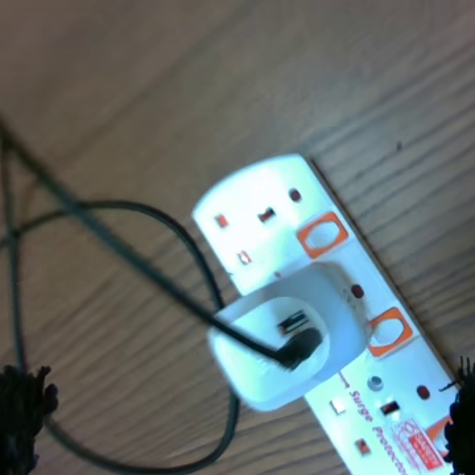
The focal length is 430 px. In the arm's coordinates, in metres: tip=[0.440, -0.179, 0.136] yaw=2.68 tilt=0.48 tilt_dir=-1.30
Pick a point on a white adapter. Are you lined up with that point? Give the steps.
White adapter: pixel (298, 304)
Where the gripper would land: (320, 305)
Gap right in the image ≈ -0.010 m
Gap up in the image ≈ 0.000 m
Image right, in the arm's axes = (cos(yaw), sin(yaw)) = (cos(2.68), sin(2.68)) = (-0.895, 0.445)
Image up, in the arm's axes = (-sin(yaw), cos(yaw)) = (-0.445, -0.895)
Move = gap right * image right + gap up * image up = -0.010 * (-0.895, 0.445) + 0.000 * (-0.445, -0.895) = (0.009, -0.004) m
Goal = tip + move = (0.440, -0.179) + (0.009, -0.004) = (0.449, -0.183) m
Distance to move = sqrt(0.009^2 + (-0.004)^2) = 0.010 m
Lined up (within 0.02 m)? 0.010 < 0.02, so yes
